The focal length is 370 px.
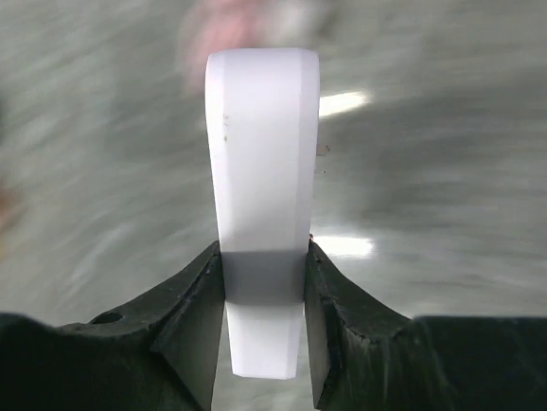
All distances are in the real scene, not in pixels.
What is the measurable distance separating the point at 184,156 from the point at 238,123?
0.226 metres

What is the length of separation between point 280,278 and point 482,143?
168 millimetres

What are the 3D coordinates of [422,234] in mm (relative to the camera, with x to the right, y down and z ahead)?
(101, 19, 250)

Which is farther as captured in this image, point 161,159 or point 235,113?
point 161,159

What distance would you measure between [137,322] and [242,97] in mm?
61

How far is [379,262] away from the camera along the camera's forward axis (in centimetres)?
26.7

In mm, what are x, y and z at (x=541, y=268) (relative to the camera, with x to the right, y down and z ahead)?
(165, 39, 225)

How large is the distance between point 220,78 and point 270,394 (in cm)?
31.5

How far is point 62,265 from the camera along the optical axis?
0.423 m

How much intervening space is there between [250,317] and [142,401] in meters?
0.078

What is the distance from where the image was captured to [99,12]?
0.321 metres

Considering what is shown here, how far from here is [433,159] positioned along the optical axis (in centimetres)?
23.7

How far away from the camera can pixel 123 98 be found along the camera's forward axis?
1.087ft

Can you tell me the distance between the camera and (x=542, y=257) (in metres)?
0.223

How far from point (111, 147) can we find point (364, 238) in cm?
24.7

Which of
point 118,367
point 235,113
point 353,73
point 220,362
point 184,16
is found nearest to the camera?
point 118,367

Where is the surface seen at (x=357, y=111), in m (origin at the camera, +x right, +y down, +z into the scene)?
(0.057, -0.064, 0.250)

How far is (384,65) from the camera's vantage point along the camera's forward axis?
23.6 centimetres

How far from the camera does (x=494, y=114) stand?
217mm

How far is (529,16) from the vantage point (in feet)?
0.656

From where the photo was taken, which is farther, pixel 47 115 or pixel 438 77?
pixel 47 115

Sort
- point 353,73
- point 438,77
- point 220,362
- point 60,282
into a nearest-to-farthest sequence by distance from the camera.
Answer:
point 438,77
point 353,73
point 220,362
point 60,282

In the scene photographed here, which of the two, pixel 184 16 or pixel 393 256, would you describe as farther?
pixel 184 16
